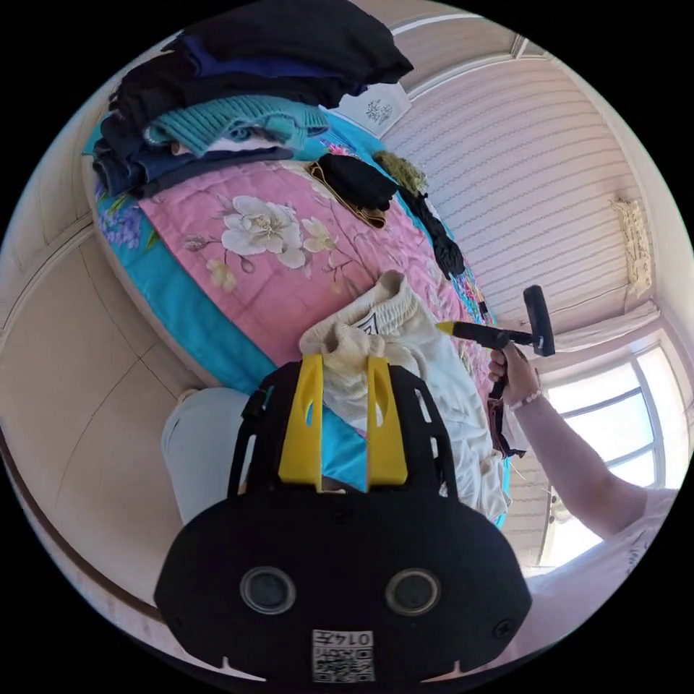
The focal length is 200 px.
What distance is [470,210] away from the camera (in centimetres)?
145.0

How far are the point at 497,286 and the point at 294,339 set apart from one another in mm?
2454

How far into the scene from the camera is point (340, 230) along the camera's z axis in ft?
1.157

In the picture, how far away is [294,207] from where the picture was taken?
0.284 m

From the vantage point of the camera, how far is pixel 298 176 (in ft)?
1.040

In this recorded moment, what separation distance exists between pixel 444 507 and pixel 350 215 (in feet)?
1.744

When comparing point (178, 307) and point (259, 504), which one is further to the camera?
point (178, 307)

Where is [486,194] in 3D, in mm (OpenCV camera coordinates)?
(1295, -1491, 1270)

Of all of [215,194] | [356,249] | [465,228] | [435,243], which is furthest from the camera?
[465,228]

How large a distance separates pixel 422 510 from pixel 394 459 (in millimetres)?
22

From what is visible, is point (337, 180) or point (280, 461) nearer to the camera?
point (280, 461)

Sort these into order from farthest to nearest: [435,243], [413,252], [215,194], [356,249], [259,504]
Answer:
[435,243] > [413,252] > [356,249] > [215,194] > [259,504]

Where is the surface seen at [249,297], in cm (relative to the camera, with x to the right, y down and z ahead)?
(-12.1, -7.0, 22.6)

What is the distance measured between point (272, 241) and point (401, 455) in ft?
0.964

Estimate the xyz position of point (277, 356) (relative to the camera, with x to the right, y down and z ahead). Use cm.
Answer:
(-8.9, 0.2, 24.7)

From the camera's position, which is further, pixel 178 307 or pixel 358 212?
pixel 358 212

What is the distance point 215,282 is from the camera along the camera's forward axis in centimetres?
20.6

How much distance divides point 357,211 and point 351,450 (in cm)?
53.5

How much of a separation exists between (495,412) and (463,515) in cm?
105.8

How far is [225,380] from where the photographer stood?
252 mm

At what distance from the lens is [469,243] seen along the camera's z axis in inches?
66.24

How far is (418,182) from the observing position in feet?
3.368

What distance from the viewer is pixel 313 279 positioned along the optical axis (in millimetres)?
284
